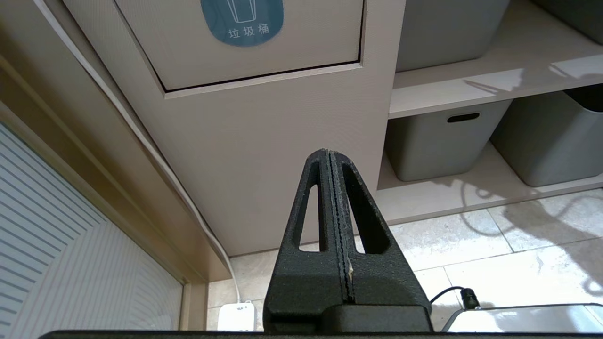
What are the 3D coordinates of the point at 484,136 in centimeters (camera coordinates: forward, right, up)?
(81.4, 49.1, 9.7)

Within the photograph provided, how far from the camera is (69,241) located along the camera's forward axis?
1.404 ft

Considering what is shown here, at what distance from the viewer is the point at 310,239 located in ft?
2.80

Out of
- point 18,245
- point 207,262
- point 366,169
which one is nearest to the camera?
point 18,245

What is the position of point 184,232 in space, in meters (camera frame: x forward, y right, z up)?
(0.687, -0.262, -0.134)

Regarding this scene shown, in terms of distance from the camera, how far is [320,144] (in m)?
0.58

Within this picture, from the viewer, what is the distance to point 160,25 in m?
0.39

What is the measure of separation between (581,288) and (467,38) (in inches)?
28.25

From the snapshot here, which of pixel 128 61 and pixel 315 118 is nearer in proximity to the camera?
pixel 128 61

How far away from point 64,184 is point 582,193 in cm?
132.4

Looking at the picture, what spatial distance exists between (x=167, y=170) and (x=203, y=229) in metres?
0.23

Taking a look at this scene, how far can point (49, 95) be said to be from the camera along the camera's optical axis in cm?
38.3

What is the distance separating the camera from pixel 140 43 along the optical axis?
0.41 m

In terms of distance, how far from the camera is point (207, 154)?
0.57 meters

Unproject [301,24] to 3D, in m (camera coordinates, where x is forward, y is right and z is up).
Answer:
(0.419, 0.000, 0.203)

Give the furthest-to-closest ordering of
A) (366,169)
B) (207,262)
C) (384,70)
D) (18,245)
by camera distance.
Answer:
(207,262)
(366,169)
(384,70)
(18,245)

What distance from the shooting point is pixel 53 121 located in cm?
40.0

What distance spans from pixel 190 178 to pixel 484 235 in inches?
32.84

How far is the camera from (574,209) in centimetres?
91.6

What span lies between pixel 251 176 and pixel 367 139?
245 millimetres

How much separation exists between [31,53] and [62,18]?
0.06 meters

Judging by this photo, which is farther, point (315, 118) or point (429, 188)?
point (429, 188)

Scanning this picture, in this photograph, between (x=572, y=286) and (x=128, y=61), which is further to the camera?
(x=572, y=286)
